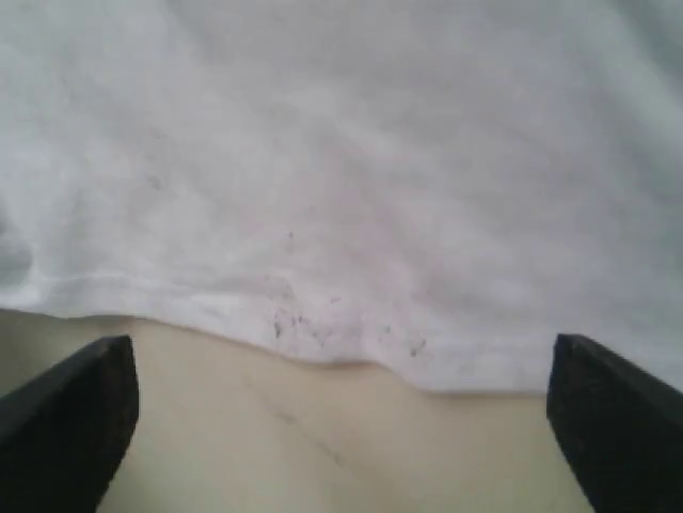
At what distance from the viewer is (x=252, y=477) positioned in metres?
0.253

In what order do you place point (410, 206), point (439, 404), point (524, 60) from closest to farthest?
point (524, 60)
point (410, 206)
point (439, 404)

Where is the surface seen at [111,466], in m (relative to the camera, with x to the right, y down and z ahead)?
(-0.046, 0.047, 0.108)

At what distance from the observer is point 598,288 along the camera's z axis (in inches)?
5.28

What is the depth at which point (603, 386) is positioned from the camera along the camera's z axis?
9.8 cm

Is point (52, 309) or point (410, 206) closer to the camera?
point (410, 206)

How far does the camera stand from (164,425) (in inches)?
9.93

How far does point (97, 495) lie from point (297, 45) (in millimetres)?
104

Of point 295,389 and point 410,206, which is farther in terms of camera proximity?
point 295,389

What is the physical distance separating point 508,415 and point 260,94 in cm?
12.4

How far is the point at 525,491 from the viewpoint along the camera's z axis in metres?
0.190

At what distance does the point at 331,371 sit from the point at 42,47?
0.135m

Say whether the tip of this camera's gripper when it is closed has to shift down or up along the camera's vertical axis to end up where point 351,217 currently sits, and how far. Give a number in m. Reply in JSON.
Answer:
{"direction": "up", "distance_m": 0.036}

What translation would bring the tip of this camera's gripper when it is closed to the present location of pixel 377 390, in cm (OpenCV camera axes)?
(1.2, 2.3, 6.5)

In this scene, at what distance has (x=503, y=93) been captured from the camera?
0.116 meters

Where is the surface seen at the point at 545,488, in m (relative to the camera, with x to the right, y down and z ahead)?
(0.072, 0.089, 0.185)

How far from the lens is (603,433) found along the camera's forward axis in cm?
9.9

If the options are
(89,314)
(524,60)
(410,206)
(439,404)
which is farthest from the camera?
(89,314)

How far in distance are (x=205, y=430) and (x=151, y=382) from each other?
0.034 metres

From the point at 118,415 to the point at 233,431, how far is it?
13.4cm

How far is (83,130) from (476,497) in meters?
0.189

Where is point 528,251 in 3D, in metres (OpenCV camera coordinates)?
(0.048, 0.005, 0.135)

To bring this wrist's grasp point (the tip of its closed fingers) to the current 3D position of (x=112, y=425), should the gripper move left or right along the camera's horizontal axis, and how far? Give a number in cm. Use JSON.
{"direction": "left", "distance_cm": 4.8}

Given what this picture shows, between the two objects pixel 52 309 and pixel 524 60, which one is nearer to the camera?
pixel 524 60

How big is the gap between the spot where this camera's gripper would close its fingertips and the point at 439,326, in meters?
0.047

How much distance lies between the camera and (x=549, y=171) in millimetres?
122

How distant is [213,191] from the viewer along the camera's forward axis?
15.9 centimetres
